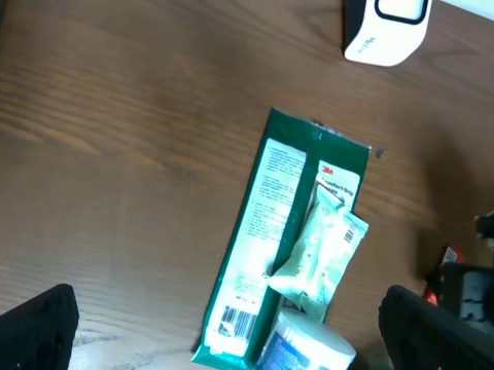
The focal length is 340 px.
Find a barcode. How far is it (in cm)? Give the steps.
Pixel: (238, 320)
Opposite edges: (222, 319), (251, 328)
Span in pixels = √((251 - 222)² + (328 - 319)²) = 30 px
Real span ≈ 3.4 cm
Distance = focal length × real span / span in pixels = 340 × 3.4 / 30 = 38.5 cm
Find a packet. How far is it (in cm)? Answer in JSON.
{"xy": [307, 279], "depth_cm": 35.2}
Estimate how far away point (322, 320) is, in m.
0.38
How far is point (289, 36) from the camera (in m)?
0.44
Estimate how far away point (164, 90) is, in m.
0.39
